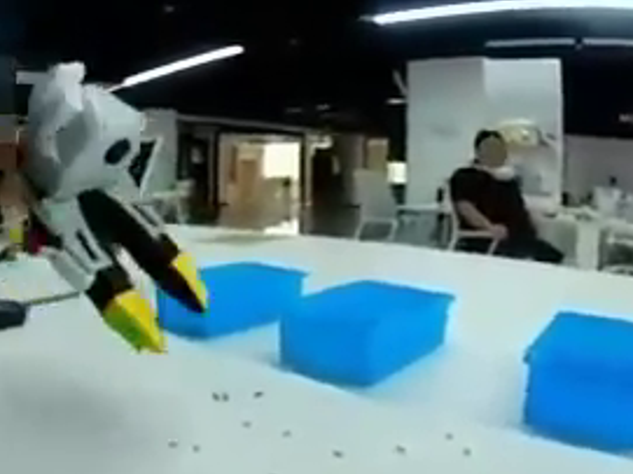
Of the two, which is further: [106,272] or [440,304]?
[440,304]

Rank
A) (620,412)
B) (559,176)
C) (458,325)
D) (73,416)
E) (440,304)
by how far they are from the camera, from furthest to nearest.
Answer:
(559,176)
(458,325)
(440,304)
(73,416)
(620,412)

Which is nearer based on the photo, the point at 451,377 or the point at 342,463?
the point at 342,463

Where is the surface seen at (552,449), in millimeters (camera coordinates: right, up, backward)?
(166, -143, -291)

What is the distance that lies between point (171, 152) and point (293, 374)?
4.71m

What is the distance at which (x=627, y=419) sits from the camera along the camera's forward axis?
0.28m

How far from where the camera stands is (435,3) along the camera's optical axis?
11.709 feet

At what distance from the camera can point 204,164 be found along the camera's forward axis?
4.79 metres

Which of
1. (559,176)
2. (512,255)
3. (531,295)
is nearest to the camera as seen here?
(531,295)

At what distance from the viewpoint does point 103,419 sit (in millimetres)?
326

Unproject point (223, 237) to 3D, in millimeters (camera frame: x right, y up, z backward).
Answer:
(-267, 2, -1401)

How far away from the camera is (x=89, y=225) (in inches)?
13.10

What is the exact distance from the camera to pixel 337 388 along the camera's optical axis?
401mm

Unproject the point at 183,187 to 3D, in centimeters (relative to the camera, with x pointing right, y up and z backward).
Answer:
(-133.1, 50.8, -482.9)

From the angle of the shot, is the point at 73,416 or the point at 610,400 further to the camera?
the point at 73,416

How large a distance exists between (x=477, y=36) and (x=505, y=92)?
0.92 meters

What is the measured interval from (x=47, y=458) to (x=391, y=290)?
0.40 metres

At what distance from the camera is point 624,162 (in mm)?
4249

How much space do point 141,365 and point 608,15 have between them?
4593mm

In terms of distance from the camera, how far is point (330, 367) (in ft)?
1.39

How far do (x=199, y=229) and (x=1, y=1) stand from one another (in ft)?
10.63

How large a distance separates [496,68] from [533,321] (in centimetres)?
397.3

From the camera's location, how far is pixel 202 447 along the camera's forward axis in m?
0.30
